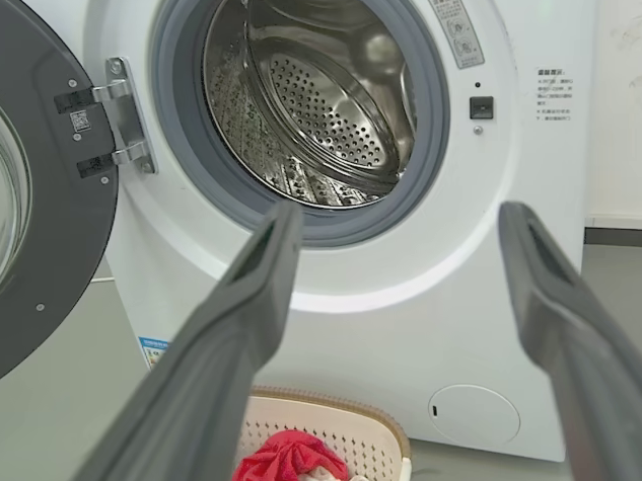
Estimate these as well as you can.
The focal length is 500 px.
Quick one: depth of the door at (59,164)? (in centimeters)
55.9 centimeters.
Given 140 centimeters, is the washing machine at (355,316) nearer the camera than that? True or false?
True.
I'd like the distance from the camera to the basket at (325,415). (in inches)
24.7 inches.
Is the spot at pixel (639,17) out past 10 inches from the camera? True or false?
True.
